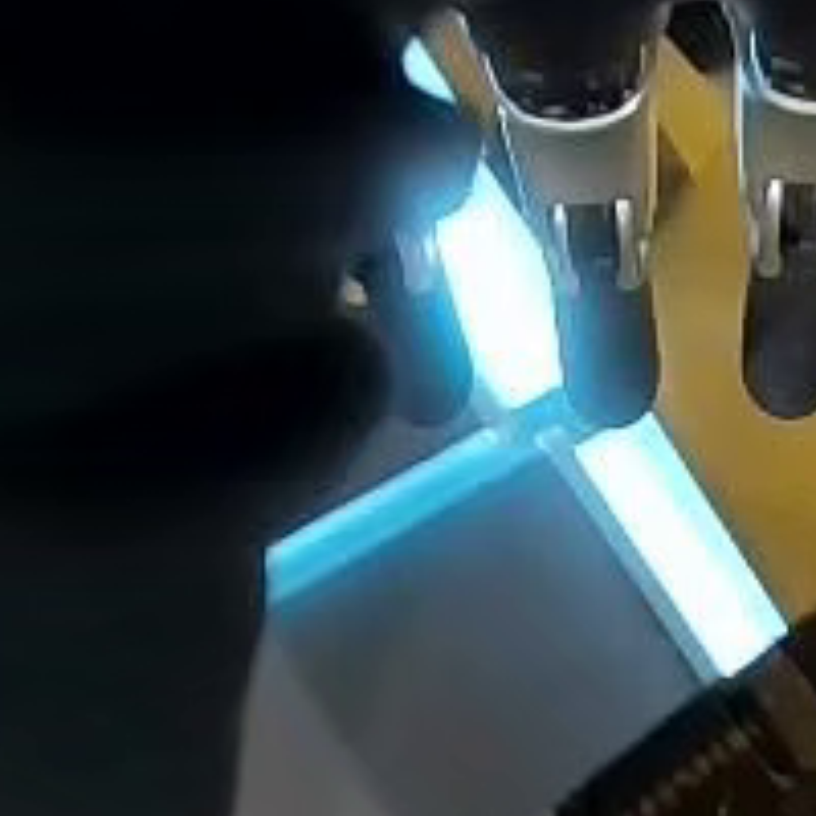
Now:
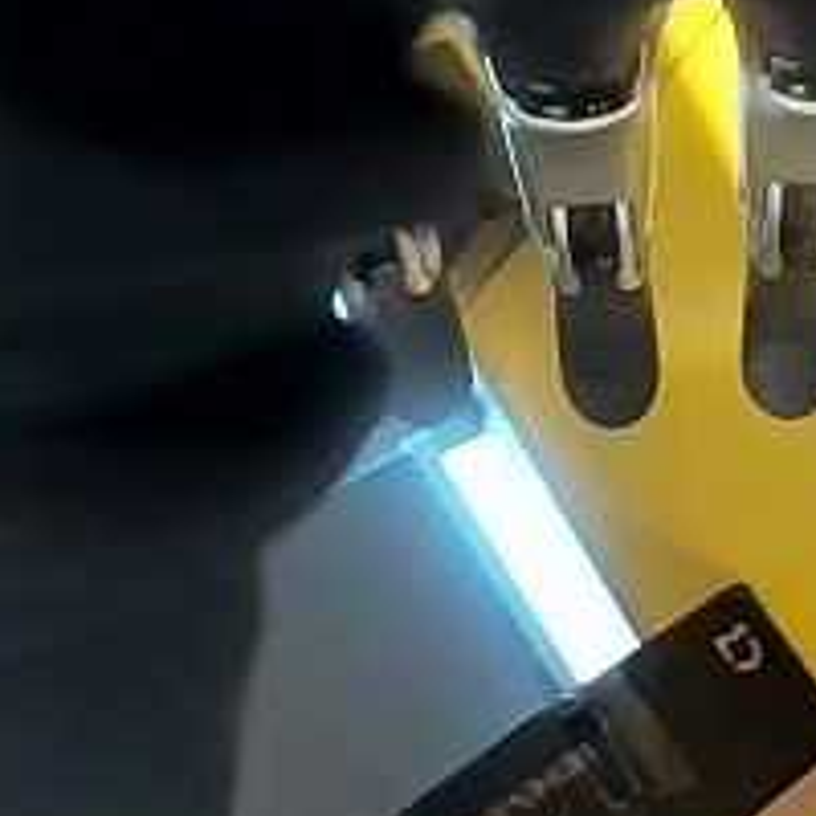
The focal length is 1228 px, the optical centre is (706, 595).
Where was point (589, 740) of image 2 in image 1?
[751, 717]
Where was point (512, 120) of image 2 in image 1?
on the gripper
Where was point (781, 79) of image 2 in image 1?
on the gripper
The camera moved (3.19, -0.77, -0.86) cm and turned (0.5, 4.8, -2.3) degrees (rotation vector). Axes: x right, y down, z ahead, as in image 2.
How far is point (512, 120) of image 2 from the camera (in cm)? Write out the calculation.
In image 1: it moves with the camera, so can't triangulate
Depth by eye ≈ 12.0 cm
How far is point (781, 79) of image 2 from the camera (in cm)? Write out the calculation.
In image 1: it moves with the camera, so can't triangulate
Depth by eye ≈ 11.7 cm
